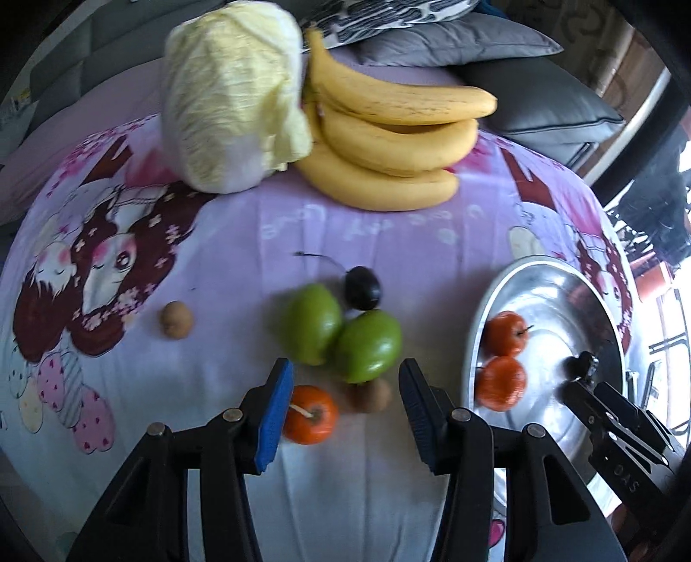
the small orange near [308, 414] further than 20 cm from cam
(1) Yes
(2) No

2

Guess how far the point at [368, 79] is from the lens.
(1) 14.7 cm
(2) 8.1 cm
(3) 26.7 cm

1

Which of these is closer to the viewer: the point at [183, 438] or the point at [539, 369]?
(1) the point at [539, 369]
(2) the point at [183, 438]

2

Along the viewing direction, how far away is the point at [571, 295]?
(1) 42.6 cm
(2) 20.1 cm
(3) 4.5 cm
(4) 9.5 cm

2

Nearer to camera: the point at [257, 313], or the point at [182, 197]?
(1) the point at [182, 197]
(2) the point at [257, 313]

2

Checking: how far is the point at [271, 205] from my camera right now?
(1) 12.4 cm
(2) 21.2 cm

2

